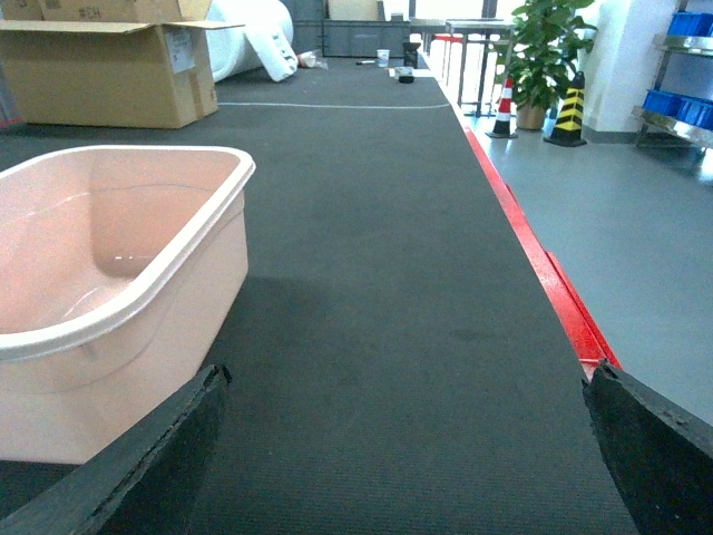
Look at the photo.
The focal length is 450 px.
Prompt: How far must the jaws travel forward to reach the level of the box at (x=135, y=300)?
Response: roughly 5.1 inches

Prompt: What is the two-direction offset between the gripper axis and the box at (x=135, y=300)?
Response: left 5.5 inches, then down 2.6 inches

